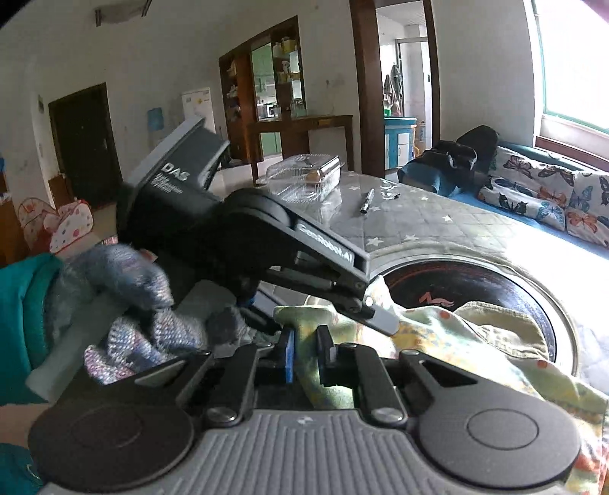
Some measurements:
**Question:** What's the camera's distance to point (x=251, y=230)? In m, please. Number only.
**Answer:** 0.128

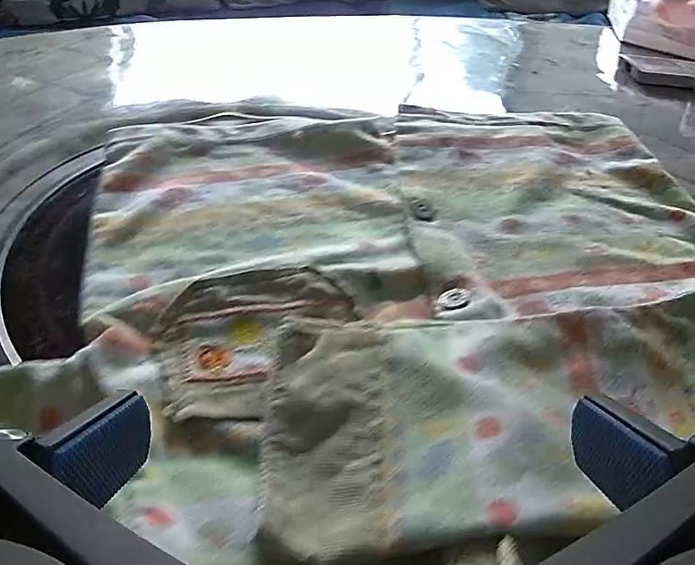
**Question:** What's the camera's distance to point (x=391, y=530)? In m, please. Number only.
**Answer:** 0.181

